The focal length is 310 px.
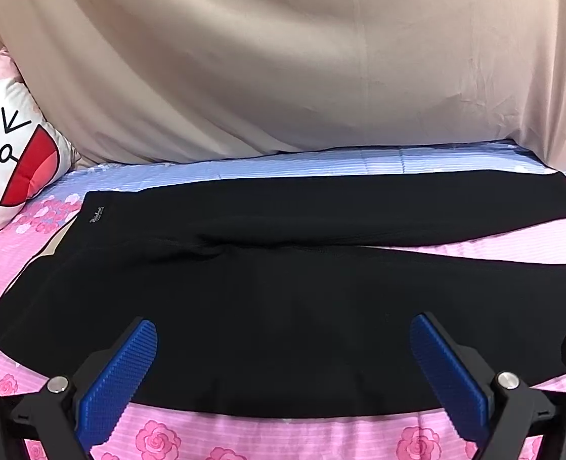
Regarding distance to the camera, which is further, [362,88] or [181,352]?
[362,88]

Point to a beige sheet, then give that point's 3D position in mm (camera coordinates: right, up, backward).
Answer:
(284, 38), at (2, 256, -361)

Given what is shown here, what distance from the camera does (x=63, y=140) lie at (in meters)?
0.564

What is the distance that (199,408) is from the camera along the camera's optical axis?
0.685ft

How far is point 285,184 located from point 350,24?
0.821 feet

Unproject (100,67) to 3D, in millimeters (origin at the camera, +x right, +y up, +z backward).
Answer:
(-322, 286, -424)

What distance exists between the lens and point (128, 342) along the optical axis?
9.0cm

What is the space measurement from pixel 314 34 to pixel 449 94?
0.755ft

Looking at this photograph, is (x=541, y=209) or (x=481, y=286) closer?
(x=481, y=286)

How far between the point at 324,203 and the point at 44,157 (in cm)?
59.7

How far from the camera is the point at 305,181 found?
459 millimetres

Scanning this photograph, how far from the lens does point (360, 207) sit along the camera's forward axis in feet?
1.265

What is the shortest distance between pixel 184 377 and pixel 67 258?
0.243m

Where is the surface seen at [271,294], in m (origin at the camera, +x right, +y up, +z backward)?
(-0.011, -0.062, -0.295)

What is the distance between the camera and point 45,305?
10.69 inches

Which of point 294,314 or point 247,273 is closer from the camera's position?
point 294,314

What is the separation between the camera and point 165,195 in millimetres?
454

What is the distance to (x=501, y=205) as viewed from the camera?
376 millimetres
